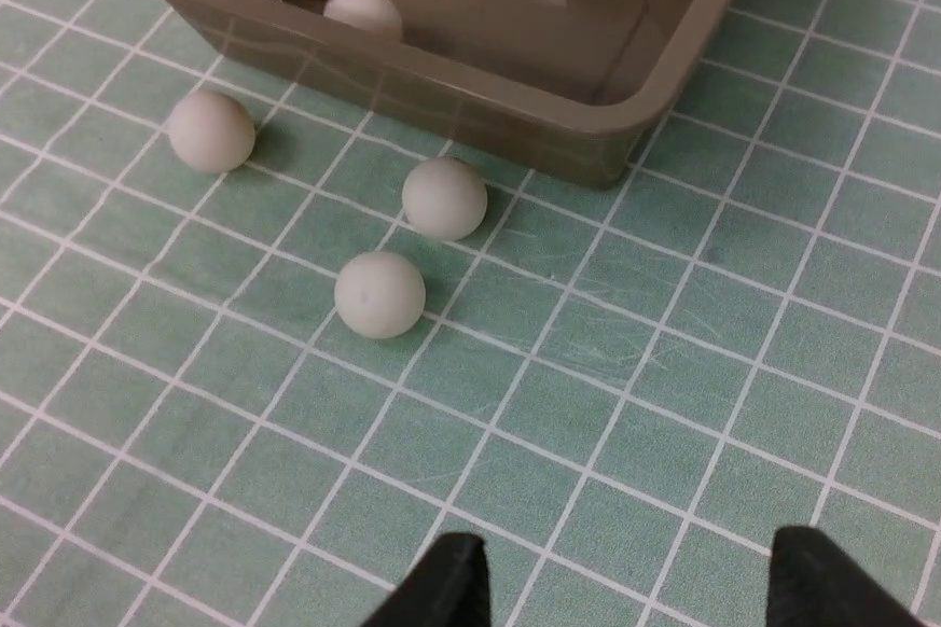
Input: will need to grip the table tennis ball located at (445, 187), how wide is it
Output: Probably around 4.0 cm.
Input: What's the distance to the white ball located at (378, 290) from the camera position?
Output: Estimated at 42.8 cm.
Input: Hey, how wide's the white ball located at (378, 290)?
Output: 3.9 cm, roughly.
